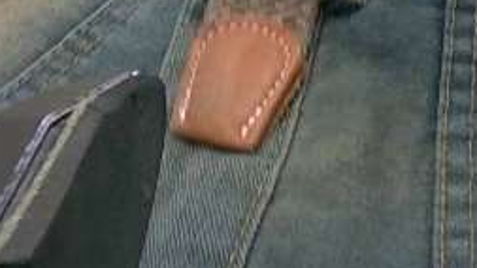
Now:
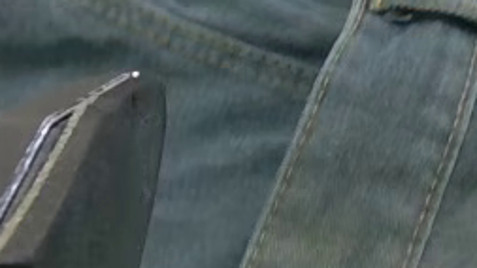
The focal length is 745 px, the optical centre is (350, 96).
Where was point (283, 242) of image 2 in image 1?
out of view
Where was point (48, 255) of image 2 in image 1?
on the gripper
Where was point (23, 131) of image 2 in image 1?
on the gripper
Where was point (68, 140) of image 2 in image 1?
on the gripper
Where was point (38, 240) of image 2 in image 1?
on the gripper
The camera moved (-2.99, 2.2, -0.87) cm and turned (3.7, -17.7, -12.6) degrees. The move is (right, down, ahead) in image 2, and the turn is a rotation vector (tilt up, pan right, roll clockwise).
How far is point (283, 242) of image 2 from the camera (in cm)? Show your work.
Match in image 1: out of view, so can't triangulate
Depth by eye ≈ 21.0 cm
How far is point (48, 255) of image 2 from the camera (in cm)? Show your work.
Match in image 1: it moves with the camera, so can't triangulate
Depth by eye ≈ 6.2 cm
